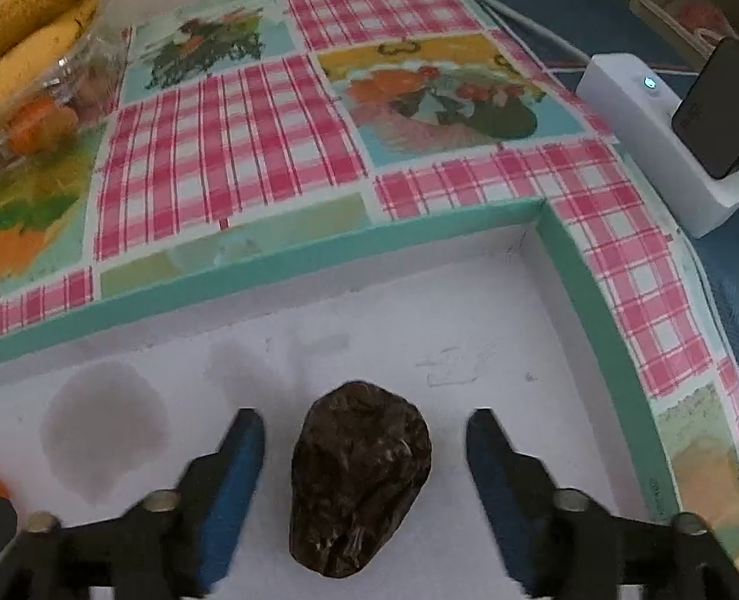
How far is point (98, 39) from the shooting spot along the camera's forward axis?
168 millimetres

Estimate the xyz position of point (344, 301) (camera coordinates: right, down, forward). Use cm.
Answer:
(-0.9, 0.1, 15.1)

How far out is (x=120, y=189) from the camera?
0.173 metres

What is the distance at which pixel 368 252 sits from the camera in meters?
0.138

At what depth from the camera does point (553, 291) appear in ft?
0.471

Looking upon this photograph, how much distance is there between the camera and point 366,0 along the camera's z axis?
25.5 centimetres

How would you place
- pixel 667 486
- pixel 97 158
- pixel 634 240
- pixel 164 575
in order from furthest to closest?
pixel 97 158
pixel 634 240
pixel 667 486
pixel 164 575

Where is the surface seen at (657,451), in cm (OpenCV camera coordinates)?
(8.8, 4.5, 10.3)

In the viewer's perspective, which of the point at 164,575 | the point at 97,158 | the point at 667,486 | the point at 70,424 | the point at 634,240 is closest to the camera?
the point at 164,575

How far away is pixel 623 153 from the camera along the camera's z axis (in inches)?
7.13

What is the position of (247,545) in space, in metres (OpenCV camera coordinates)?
(-0.038, 0.077, 0.116)

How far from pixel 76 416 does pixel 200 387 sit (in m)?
0.055

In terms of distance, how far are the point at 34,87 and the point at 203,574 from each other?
0.217 m

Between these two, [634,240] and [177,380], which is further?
[634,240]

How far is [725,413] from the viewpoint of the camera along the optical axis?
135mm

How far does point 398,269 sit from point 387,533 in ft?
0.285

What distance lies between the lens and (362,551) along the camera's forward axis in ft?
0.337

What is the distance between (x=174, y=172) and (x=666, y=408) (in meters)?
0.232

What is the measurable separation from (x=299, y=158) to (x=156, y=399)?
11.3 centimetres

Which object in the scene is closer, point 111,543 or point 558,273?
point 111,543

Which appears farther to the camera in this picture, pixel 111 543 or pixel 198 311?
pixel 198 311

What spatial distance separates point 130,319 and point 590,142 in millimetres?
215

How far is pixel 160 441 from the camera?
12.9 cm
